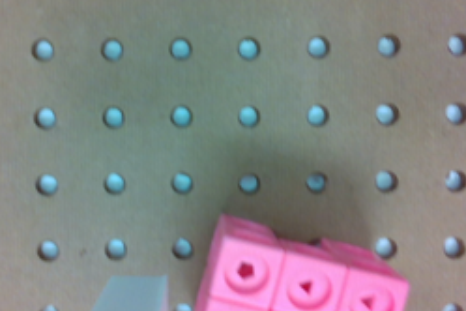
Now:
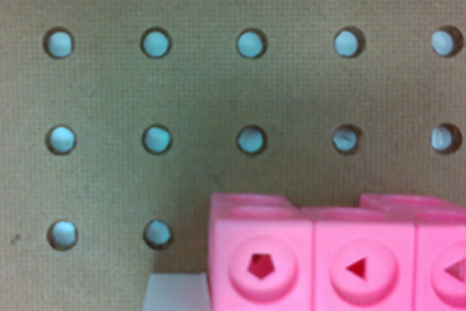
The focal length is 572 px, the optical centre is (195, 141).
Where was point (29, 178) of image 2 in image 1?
[92, 211]
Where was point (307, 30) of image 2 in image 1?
[288, 108]
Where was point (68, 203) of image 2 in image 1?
[119, 228]
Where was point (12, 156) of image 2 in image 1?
[80, 195]
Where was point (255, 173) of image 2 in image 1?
[251, 207]
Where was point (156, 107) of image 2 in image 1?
[181, 161]
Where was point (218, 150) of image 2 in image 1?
[225, 191]
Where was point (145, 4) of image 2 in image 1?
[173, 89]
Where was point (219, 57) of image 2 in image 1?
[226, 126]
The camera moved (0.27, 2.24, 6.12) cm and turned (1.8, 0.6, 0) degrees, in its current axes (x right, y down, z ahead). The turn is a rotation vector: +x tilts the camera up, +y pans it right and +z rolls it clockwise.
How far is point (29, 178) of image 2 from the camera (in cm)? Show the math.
Same point in image 1: (92, 211)
Lens distortion: small
Corrected for the turn = (92, 211) rotated by (-1.8, -0.6, 0) degrees = (85, 229)
Disparity in x = 85 - 29 = 56 px
Pixels from centre = 85 - 195 = -110 px
Depth = (focal length · move right - pixels from centre · move ahead) / disparity = (572 · 0.27 - (-110) · 6.12) / 56 = (154.44 - (-673.2)) / 56 = 827.64 / 56 = 14.8 cm
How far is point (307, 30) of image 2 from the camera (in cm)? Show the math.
Same point in image 1: (288, 108)
Lens distortion: small
Corrected for the turn = (288, 108) rotated by (-1.8, -0.6, 0) degrees = (282, 126)
Disparity in y = 126 - 30 = 96 px
Pixels from centre = 126 - 141 = -15 px
Depth = (focal length · move down - pixels from centre · move ahead) / disparity = (572 · 2.24 - (-15) · 6.12) / 96 = (1281.28 - (-91.8)) / 96 = 1373.08 / 96 = 14.3 cm
